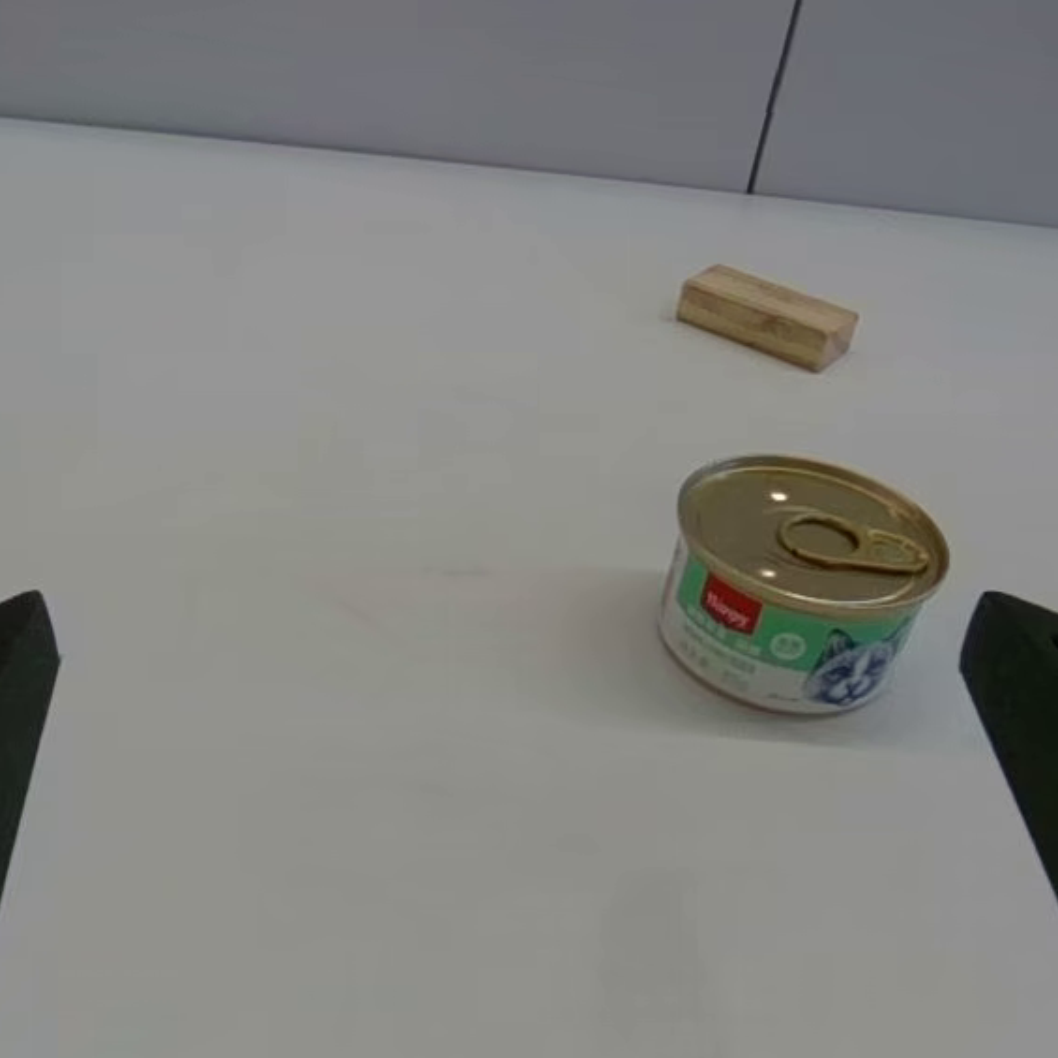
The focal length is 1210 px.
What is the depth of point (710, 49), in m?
0.59
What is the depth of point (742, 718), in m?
0.31
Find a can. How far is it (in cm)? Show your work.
Pixel: (802, 583)
Edge pixels: (669, 564), (924, 607)
Size in pixels = sqrt((924 - 669)^2 + (607 - 564)^2) = 259 px
Real size: about 6.2 cm
Depth = focal length * real size / size in pixels = 1210 * 6.2 / 259 = 29.0 cm
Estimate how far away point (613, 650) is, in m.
0.32
